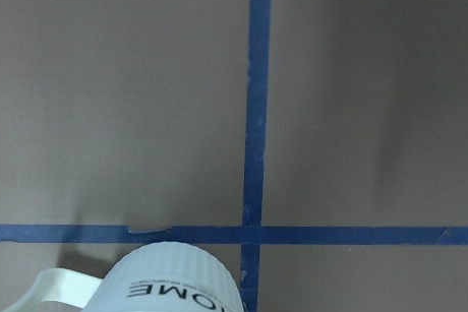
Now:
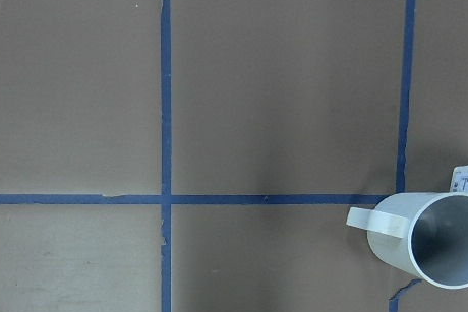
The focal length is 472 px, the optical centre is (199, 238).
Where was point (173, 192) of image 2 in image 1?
[265, 222]
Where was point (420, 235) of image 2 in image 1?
out of view
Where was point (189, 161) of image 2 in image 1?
[301, 161]
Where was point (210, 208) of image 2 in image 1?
[334, 252]
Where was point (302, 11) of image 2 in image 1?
out of view
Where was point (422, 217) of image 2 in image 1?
out of view
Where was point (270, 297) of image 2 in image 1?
out of view
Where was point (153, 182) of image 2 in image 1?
[227, 203]
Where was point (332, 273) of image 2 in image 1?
out of view
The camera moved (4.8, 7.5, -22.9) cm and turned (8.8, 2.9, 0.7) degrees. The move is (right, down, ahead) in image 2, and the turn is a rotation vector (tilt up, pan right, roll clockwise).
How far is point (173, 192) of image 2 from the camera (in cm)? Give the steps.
Same point in image 1: (265, 222)
Lens distortion: small
Without the rotation = (265, 222) rotated by (-8.8, -2.9, -0.7) degrees = (241, 294)
Disparity in y = 294 - 192 = 102 px
Pixels from centre = 294 - 238 = 56 px
Depth = (focal length * move down - pixels from centre * move ahead) / disparity = (472 * 7.5 - 56 * (-22.9)) / 102 = (3540 - (-1282.4)) / 102 = 4822.4 / 102 = 47.3 cm
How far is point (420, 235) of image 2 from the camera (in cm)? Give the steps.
Same point in image 1: out of view, so can't triangulate
Depth by eye: about 49.1 cm
